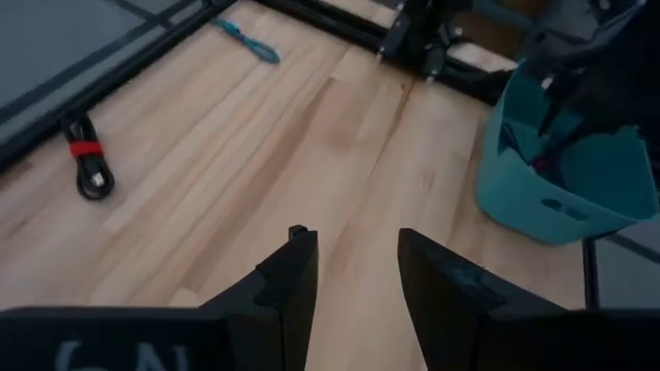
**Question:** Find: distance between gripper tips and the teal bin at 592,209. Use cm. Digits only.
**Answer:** 41.1

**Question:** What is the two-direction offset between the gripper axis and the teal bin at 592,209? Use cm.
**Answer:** right 29.8 / down 10.2

